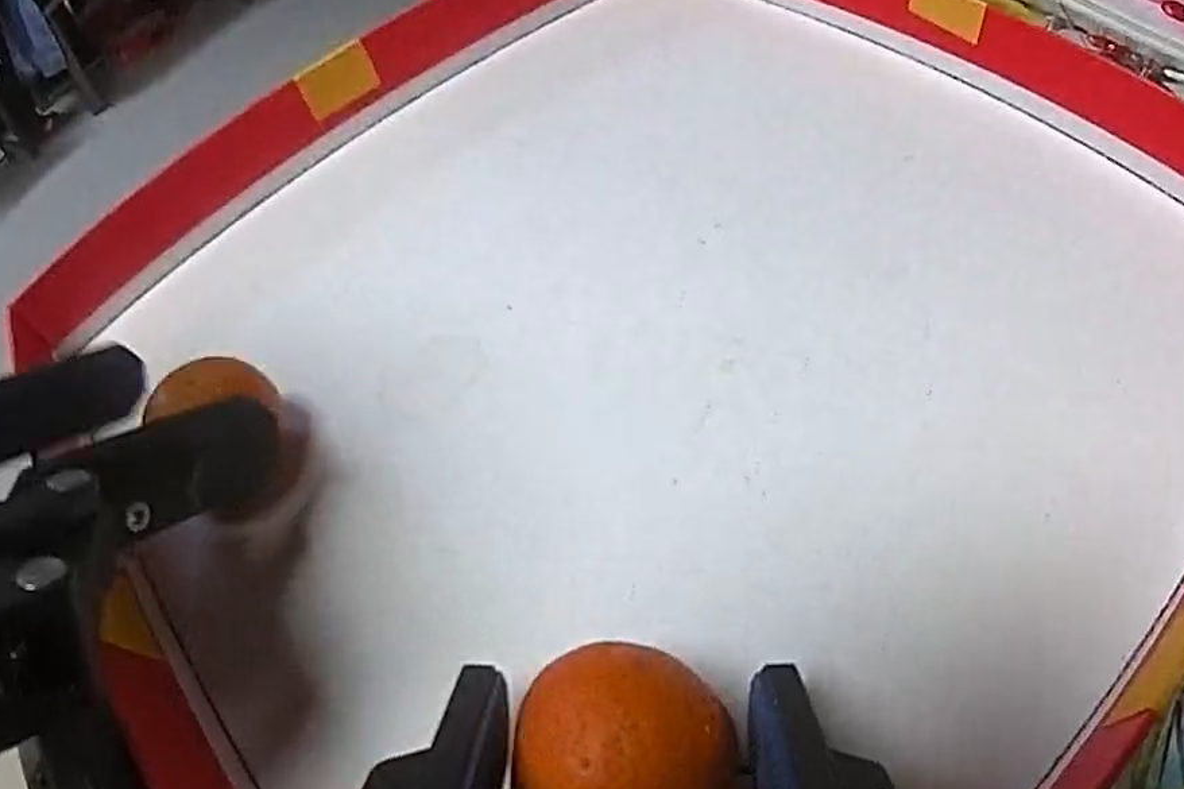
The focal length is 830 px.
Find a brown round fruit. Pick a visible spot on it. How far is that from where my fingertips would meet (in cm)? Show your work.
Where the fingertips would meet: pixel (629, 714), depth ≈ 12.9 cm
Brown round fruit: pixel (620, 742), depth ≈ 10.3 cm
Forward = object depth − fingertip depth = 10.3 − 12.9 = -2.6 cm
Right of the fingertips ≈ -0.1 cm
Down from the fingertips ≈ -0.4 cm
Straight-line distance = √(forward² + right² + down²) = √((-2.6)² + (-0.1)² + (-0.4)²) = 2.6 cm
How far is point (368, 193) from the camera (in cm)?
21.8
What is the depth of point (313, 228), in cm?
21.5
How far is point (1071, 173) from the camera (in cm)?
18.2
